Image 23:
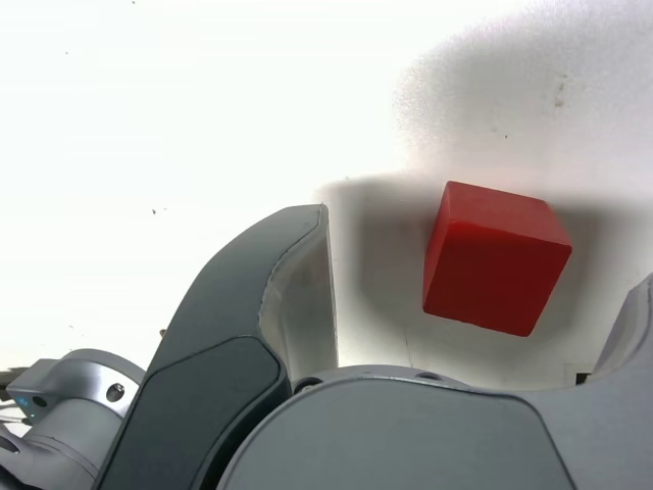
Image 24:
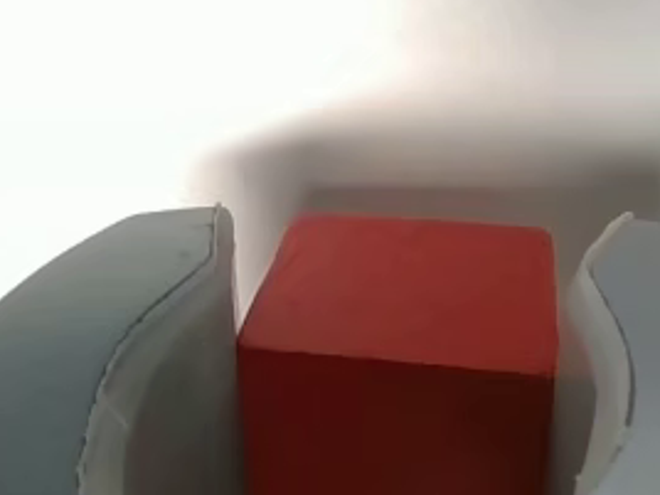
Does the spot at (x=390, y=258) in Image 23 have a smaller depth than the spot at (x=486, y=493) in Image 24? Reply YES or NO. NO
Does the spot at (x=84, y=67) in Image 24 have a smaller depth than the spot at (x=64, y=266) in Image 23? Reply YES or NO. YES
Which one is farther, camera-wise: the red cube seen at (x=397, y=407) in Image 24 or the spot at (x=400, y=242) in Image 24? the spot at (x=400, y=242) in Image 24
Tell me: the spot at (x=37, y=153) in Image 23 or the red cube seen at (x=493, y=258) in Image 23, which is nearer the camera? the red cube seen at (x=493, y=258) in Image 23
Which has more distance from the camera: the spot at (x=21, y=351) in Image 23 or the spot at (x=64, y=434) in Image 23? the spot at (x=21, y=351) in Image 23
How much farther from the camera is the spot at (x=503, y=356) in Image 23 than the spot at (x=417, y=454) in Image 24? 7.8 centimetres
